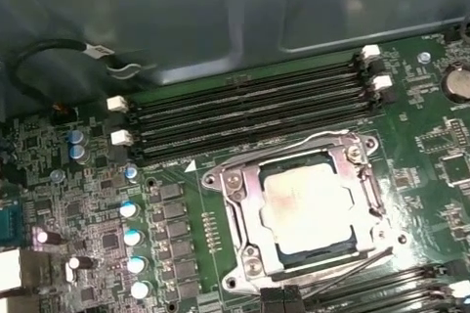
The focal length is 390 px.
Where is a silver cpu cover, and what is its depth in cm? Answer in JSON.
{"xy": [306, 214], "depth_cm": 20.4}
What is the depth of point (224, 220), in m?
0.209
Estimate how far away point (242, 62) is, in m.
0.232
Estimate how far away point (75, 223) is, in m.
0.206
